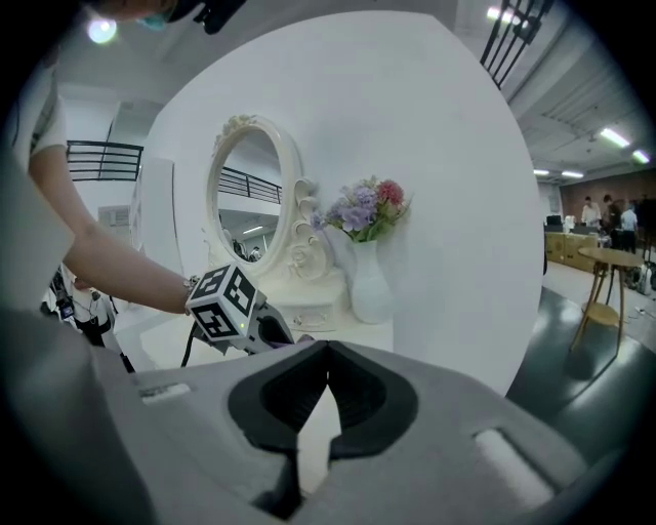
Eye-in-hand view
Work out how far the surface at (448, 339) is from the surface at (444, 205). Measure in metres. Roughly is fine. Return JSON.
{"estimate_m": 0.41}
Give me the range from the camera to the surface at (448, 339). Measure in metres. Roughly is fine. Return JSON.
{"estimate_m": 0.40}
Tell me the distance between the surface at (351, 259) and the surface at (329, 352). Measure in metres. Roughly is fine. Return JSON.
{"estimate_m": 0.39}
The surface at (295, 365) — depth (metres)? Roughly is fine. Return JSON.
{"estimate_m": 0.07}
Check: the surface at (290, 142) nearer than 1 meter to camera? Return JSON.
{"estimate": true}
